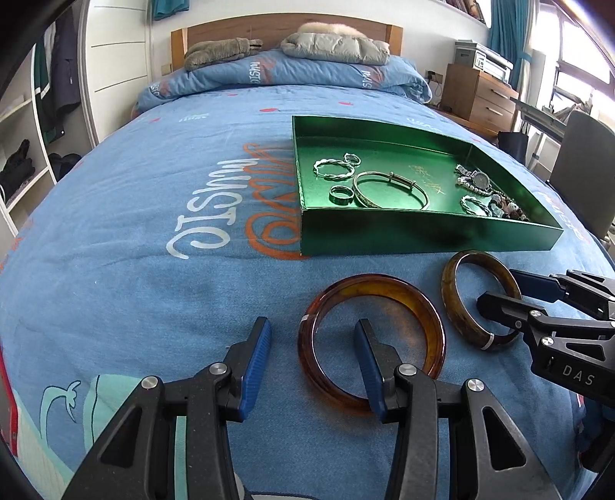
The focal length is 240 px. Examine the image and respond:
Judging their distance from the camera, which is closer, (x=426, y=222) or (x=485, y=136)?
(x=426, y=222)

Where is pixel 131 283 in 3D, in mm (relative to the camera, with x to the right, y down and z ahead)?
(-121, 14, 124)

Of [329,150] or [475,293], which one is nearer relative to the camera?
[475,293]

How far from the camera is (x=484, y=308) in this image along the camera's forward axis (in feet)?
0.392

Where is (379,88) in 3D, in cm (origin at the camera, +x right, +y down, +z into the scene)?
(33.8, -88.2, 93.1)

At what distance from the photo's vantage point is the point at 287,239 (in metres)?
0.153

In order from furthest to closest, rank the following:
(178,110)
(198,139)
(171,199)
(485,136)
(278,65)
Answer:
(485,136)
(278,65)
(178,110)
(198,139)
(171,199)

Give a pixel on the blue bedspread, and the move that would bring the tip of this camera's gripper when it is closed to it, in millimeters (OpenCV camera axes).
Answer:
(154, 269), offset (-105, -30, 1)

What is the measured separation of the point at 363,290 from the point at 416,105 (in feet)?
3.437

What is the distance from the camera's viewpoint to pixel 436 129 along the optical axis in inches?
18.88

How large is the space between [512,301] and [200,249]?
20.4 centimetres

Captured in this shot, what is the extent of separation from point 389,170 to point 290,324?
0.647ft

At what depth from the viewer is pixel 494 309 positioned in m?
0.113

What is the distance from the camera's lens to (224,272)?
0.133m

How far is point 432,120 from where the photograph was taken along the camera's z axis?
0.579m

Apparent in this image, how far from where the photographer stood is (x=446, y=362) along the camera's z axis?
0.103m

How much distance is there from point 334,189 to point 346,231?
73 millimetres

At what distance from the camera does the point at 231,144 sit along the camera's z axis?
27.7cm
